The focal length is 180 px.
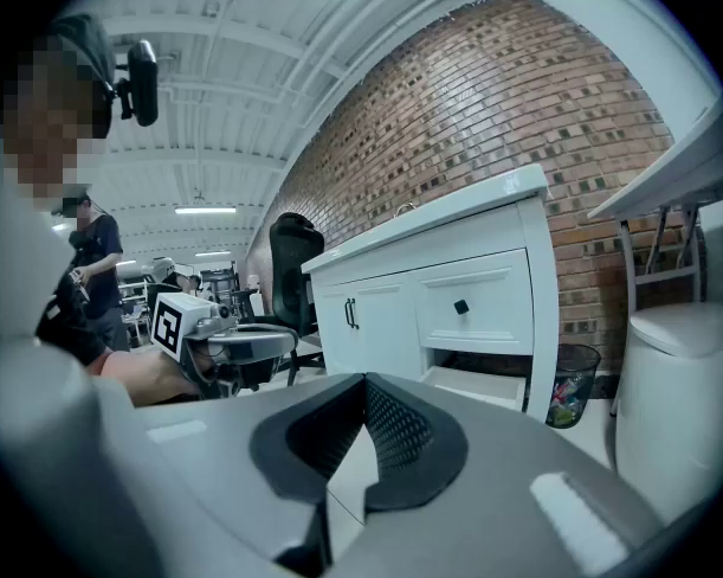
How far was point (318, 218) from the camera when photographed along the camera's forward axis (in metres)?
1.683

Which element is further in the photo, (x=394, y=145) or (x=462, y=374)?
(x=394, y=145)

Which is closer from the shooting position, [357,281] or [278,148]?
[357,281]

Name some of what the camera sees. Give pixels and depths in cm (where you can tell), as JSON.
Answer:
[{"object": "bin", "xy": [570, 400]}, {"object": "open drawer", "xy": [488, 386], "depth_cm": 36.8}]

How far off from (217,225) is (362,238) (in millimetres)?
5283

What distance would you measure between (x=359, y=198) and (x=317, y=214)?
65.0 centimetres

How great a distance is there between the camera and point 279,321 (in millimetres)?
1032

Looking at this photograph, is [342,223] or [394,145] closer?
[394,145]

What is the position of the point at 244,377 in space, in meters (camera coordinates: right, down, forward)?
(-0.170, 0.128, 0.218)

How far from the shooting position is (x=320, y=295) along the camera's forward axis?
91.5 centimetres

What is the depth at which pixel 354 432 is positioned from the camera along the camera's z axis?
88 millimetres

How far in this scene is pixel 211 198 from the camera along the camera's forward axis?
2.728 m

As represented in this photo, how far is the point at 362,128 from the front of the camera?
1.049 metres

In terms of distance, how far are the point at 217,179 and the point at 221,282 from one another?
2964 mm

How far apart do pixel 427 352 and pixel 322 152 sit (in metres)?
1.935

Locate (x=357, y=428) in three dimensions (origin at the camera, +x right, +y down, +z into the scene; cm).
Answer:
(-0.2, 8.4, 9.2)

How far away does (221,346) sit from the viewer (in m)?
0.174

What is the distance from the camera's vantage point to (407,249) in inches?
18.96
